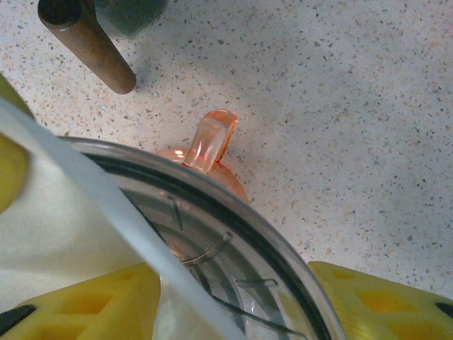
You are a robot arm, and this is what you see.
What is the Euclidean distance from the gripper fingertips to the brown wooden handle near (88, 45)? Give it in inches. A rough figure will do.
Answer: It's 5 in.
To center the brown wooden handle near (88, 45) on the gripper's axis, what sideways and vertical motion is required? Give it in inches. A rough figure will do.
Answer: Move the gripper 3 in to the left and 3 in up.
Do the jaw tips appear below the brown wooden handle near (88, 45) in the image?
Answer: Yes.
